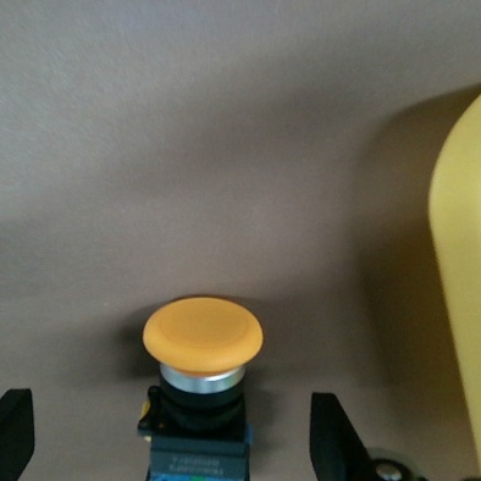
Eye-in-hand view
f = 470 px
[request] What left/right and up/down correction puts the dark yellow-capped button at (200, 358) dead ahead of the jaws? Answer in cm. Use signs: + is right and up.
[reply] (0.8, 2.6)
